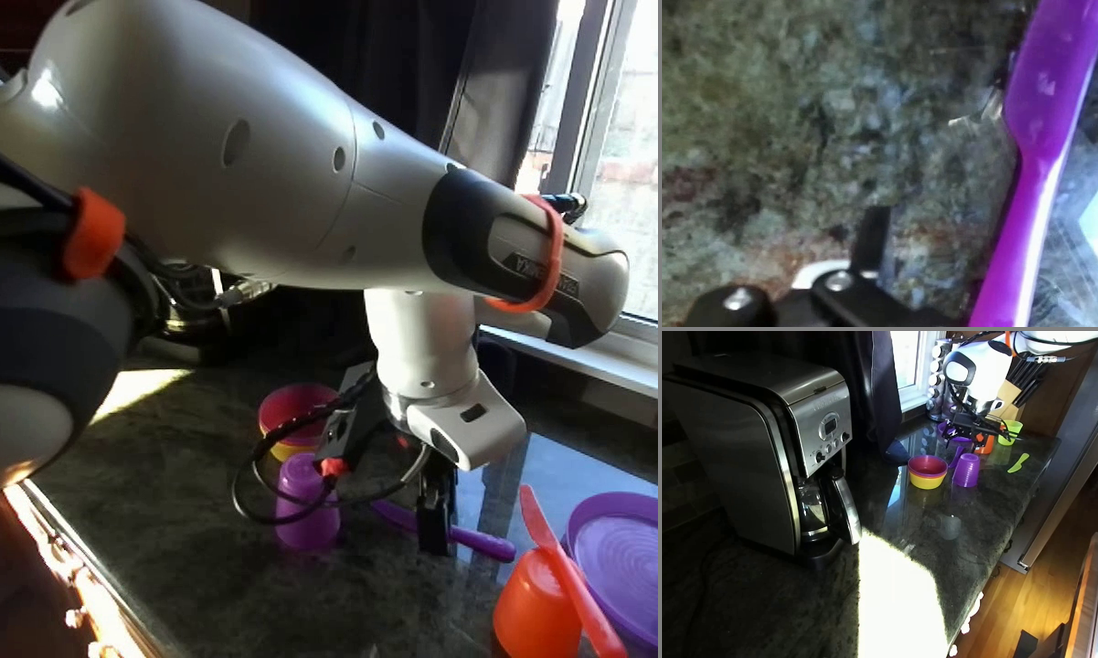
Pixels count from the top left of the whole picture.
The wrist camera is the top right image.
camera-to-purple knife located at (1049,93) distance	0.15 m
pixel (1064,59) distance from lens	0.14 m
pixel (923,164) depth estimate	0.17 m
